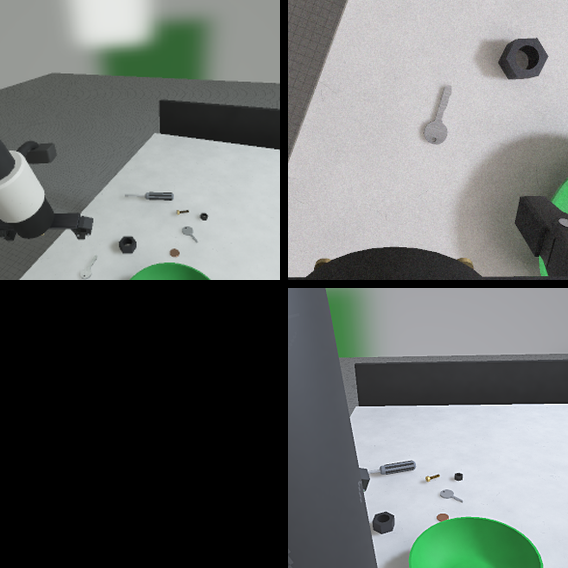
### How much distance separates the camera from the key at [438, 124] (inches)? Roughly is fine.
10 inches.

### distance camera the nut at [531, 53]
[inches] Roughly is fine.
10 inches.

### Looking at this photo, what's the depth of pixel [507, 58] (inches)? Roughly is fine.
9 inches.

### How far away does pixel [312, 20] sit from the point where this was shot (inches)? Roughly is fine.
36 inches.

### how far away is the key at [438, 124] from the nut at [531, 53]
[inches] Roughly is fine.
4 inches.

